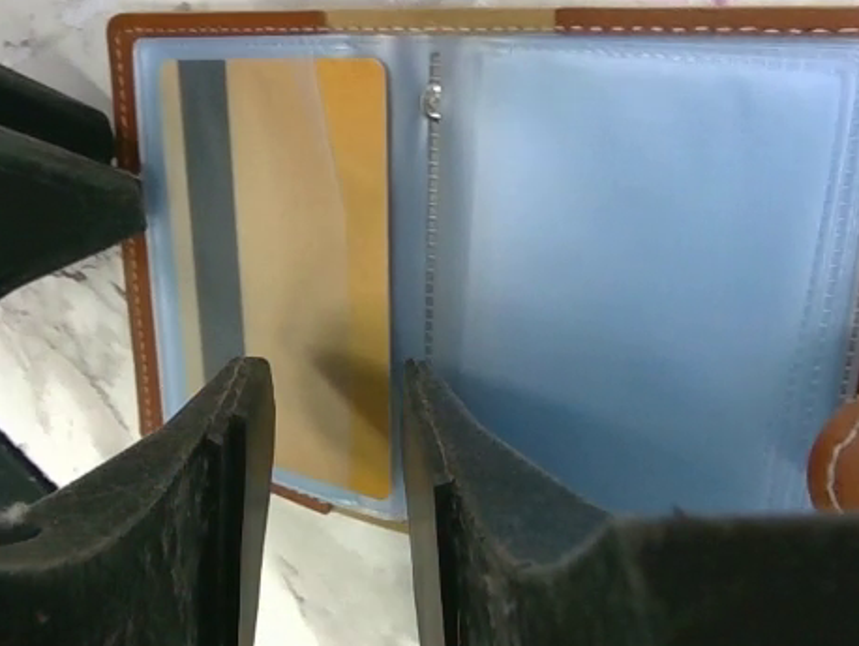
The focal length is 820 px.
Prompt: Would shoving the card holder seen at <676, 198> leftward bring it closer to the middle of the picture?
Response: yes

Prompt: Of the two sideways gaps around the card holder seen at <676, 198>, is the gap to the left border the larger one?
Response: yes

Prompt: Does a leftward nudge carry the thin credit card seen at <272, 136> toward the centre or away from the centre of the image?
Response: away from the centre

